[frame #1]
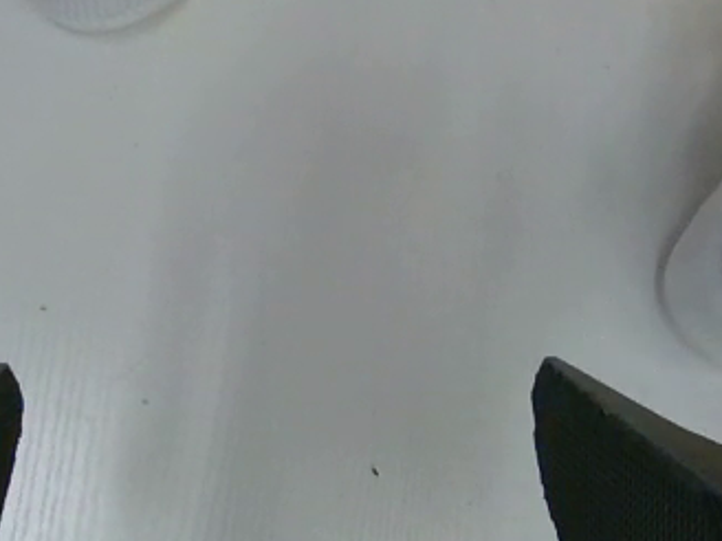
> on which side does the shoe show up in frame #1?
Right
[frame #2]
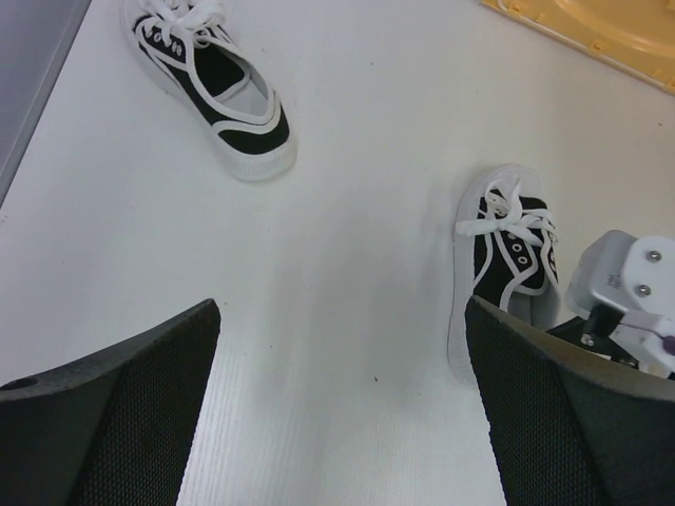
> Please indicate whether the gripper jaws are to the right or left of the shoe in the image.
Left
